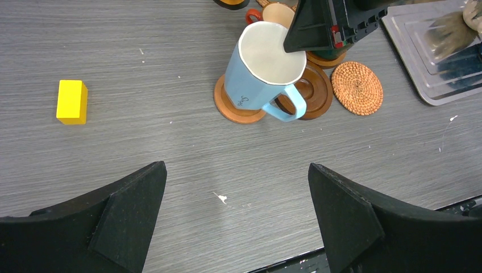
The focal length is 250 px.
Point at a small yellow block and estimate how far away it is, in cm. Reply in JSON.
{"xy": [73, 89], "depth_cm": 30.1}
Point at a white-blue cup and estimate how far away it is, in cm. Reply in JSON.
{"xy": [265, 69], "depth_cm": 31.4}
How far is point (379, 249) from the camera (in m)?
0.074
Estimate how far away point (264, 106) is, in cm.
32.9
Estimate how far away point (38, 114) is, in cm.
30.7
